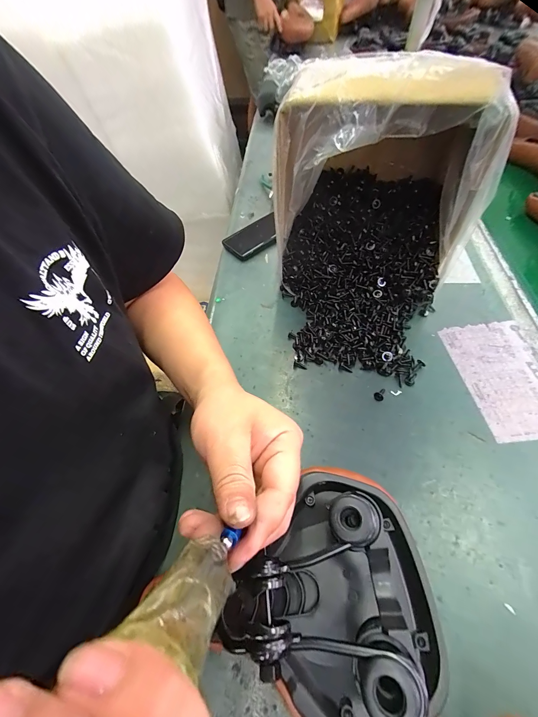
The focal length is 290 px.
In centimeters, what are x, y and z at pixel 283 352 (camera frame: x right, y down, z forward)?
(2.2, -1.0, 44.8)

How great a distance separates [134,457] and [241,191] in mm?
727

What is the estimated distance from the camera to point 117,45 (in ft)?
2.13

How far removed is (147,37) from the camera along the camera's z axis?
662 millimetres

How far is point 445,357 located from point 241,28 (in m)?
1.96

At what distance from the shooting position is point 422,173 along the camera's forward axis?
0.47 meters

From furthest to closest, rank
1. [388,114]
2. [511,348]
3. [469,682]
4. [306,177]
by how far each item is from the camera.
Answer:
[511,348]
[306,177]
[388,114]
[469,682]

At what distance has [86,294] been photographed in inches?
7.98

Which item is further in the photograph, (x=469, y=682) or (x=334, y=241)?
(x=334, y=241)

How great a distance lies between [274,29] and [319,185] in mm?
1532

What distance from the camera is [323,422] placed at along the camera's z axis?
0.38m

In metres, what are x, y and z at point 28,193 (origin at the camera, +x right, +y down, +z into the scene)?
(-0.140, -0.096, 0.166)

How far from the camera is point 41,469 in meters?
0.18

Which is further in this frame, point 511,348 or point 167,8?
point 167,8

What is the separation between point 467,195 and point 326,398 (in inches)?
12.22

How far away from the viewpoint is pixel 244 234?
0.62 metres

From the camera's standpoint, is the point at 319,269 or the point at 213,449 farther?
the point at 319,269

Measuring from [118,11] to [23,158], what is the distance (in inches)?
60.00

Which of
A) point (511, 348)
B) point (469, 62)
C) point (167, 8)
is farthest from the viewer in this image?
point (167, 8)

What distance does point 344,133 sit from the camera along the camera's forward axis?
314mm

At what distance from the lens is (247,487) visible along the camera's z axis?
0.17m

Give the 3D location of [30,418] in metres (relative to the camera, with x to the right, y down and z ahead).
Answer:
(-0.137, 0.035, 0.165)

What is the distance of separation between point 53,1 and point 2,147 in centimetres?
169.1
